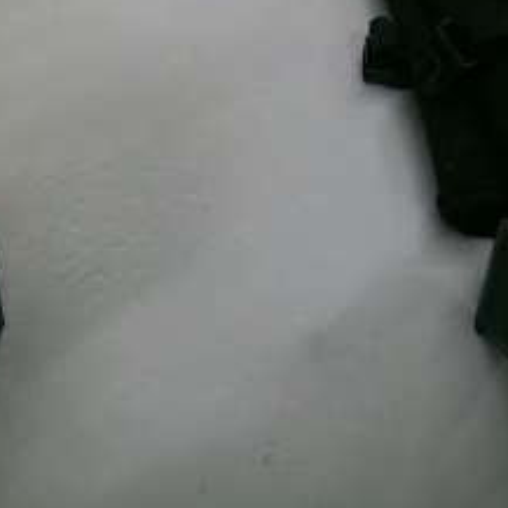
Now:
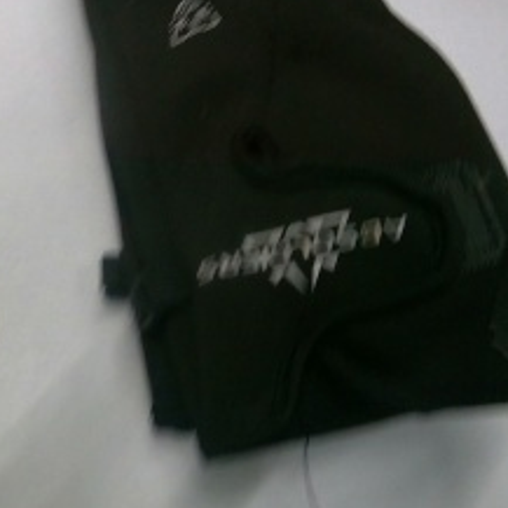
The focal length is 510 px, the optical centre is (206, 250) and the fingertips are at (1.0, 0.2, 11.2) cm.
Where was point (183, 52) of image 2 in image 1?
out of view
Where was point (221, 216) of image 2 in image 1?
out of view
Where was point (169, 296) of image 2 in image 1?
[507, 24]
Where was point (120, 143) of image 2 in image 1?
out of view
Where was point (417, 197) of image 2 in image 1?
out of view
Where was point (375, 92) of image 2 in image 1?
out of view
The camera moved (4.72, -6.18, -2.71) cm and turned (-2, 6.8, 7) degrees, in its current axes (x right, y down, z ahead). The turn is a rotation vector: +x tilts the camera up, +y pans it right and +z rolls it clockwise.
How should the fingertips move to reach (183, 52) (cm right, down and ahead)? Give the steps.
Match in image 1: out of view, so can't triangulate
Estimated depth ~ 15.1 cm
Right of the camera = (x - centre x) * depth / focal length = (183 - 206) * 15.1 / 510 = -0.7 cm
Down from the camera = (y - centre y) * depth / focal length = (52 - 250) * 15.1 / 510 = -5.9 cm
From the fingertips = (right, down, depth) - fingertips = (-0.7, -5.9, 15.1) - (1.0, 0.2, 11.2) = (-1.7, -6.1, 3.9) cm
Between the fingers? no
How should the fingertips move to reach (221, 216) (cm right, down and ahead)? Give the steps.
Match in image 1: out of view, so can't triangulate
Estimated depth ~ 13.0 cm
Right of the camera = (x - centre x) * depth / focal length = (221 - 206) * 13.0 / 510 = 0.4 cm
Down from the camera = (y - centre y) * depth / focal length = (216 - 250) * 13.0 / 510 = -0.9 cm
From the fingertips = (right, down, depth) - fingertips = (0.4, -0.9, 13.0) - (1.0, 0.2, 11.2) = (-0.6, -1.1, 1.8) cm
Between the fingers? no
